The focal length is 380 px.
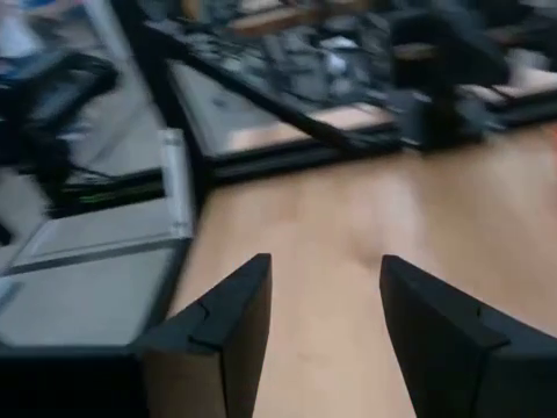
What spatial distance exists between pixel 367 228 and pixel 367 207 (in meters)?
0.038

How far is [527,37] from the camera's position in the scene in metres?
0.279

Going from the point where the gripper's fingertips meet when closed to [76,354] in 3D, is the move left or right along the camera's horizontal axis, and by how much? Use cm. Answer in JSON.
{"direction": "left", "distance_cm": 3.4}

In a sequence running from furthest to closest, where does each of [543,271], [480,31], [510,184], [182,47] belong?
[182,47]
[510,184]
[543,271]
[480,31]

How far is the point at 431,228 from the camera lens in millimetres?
394

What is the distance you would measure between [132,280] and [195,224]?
0.352 feet

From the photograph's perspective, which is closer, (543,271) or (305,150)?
(543,271)

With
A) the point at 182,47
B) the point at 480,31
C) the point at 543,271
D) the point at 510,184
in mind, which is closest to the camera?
the point at 480,31

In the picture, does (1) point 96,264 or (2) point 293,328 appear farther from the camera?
(1) point 96,264

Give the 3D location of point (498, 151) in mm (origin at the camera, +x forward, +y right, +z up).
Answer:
(464, 280, 73)

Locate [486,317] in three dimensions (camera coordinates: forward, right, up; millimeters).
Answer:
(66, 38, -20)

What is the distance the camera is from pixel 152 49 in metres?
0.466

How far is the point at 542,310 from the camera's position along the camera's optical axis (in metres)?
0.291

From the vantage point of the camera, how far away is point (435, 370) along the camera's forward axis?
72 millimetres

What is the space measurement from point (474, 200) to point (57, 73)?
57.0cm

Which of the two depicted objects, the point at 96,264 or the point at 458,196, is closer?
the point at 458,196

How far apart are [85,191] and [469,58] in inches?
22.86

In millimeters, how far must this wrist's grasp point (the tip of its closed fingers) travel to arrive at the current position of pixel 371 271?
277

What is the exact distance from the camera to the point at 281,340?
1.108ft

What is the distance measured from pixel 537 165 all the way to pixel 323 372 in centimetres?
34.7

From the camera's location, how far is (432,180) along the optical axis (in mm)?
457

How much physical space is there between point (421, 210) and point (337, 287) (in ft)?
0.456

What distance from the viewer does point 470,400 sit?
0.198ft

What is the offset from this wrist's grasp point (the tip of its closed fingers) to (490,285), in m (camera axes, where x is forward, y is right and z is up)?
(0.213, 0.171, -0.049)

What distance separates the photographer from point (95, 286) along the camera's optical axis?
474 mm

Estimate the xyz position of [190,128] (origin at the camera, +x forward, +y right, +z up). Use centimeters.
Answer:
(53.3, -12.2, 11.3)

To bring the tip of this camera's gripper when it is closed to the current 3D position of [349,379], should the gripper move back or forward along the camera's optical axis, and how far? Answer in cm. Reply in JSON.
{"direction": "forward", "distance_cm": 18.4}
